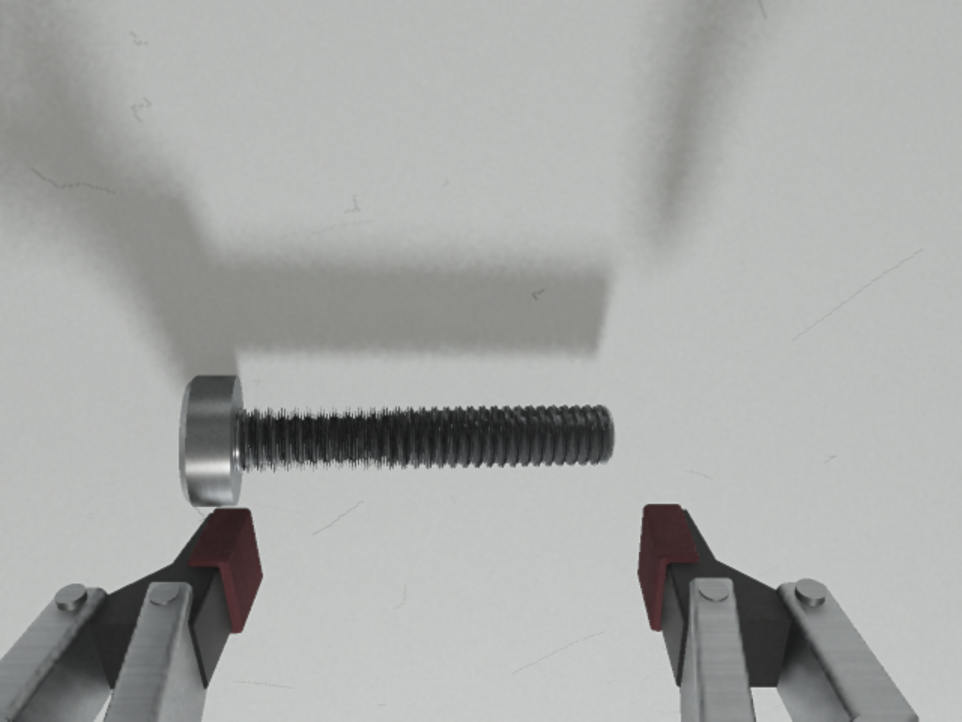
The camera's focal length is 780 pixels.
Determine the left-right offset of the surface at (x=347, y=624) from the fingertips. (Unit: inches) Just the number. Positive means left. +1.1
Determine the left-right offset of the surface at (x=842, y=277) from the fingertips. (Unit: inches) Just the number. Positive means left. -2.9
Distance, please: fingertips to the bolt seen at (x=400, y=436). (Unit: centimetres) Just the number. 2.5
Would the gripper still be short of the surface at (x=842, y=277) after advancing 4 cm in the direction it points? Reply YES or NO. NO
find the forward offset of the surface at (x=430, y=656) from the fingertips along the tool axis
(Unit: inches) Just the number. 1.6
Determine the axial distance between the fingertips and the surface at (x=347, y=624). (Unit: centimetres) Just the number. 3.2
